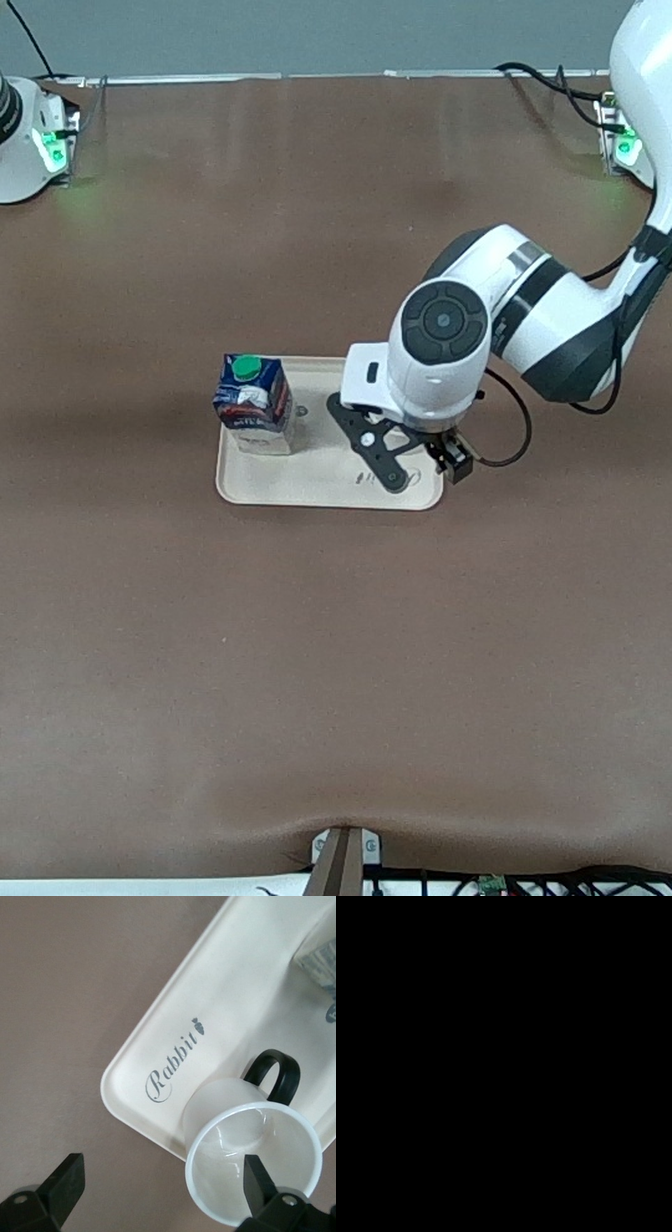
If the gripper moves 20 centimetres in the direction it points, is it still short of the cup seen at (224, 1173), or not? no
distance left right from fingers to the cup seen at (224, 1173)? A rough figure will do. 5 centimetres right
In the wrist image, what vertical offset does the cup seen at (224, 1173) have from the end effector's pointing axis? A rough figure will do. 4 centimetres down
